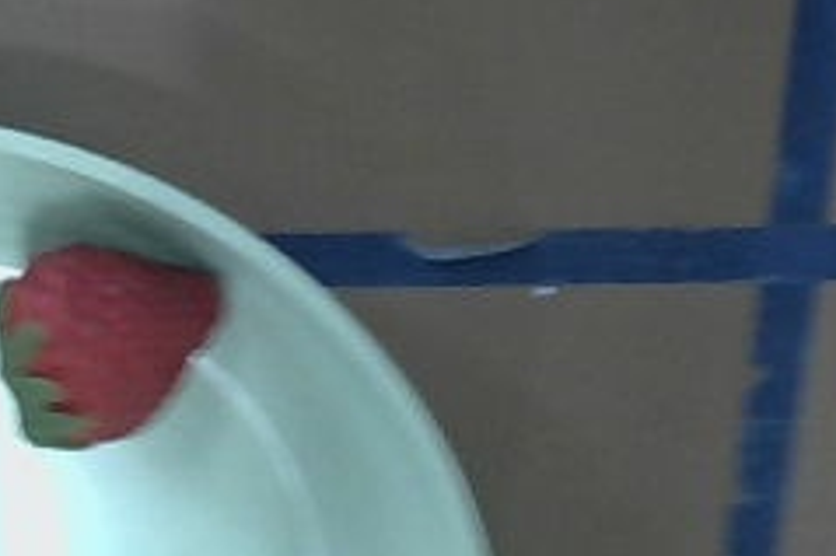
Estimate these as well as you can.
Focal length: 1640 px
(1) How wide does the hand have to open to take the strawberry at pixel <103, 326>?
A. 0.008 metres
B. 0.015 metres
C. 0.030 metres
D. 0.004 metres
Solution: C
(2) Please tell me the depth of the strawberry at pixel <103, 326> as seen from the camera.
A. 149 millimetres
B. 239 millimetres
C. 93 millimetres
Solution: B
